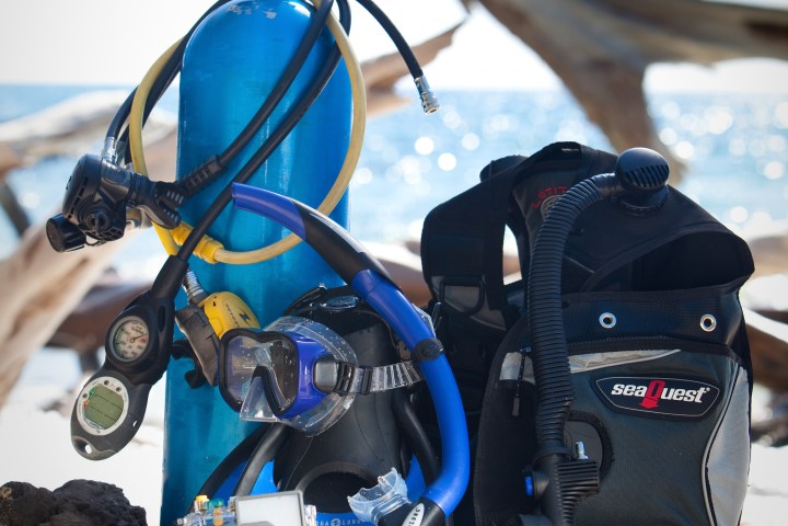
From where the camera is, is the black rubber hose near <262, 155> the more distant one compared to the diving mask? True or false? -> True.
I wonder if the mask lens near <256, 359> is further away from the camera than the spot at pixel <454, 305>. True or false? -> False.
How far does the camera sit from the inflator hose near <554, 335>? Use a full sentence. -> The distance from the camera to the inflator hose near <554, 335> is 146 cm.
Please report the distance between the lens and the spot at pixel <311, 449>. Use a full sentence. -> From the viewpoint of this photo, the spot at pixel <311, 449> is 153 cm away.
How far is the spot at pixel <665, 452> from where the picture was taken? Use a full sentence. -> The distance from the camera to the spot at pixel <665, 452> is 152 cm.
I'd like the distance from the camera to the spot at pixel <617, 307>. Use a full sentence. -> In this image, the depth of the spot at pixel <617, 307> is roughly 156 cm.
